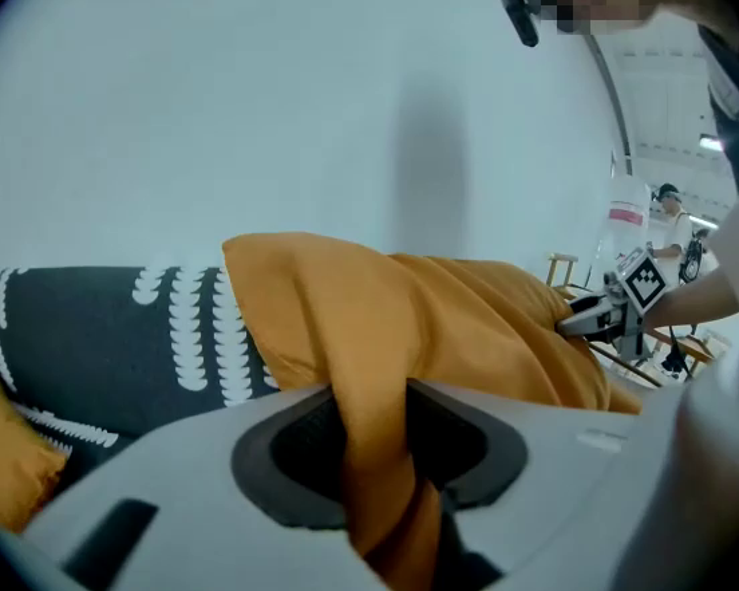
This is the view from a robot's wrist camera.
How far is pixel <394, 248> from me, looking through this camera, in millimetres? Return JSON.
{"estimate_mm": 389}
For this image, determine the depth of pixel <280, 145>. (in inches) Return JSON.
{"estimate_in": 9.7}
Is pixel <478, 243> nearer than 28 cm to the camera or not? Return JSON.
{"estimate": false}
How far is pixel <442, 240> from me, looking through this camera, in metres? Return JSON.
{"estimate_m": 0.431}
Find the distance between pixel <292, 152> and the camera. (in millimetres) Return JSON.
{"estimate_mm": 256}
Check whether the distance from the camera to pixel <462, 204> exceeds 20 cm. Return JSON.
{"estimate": true}
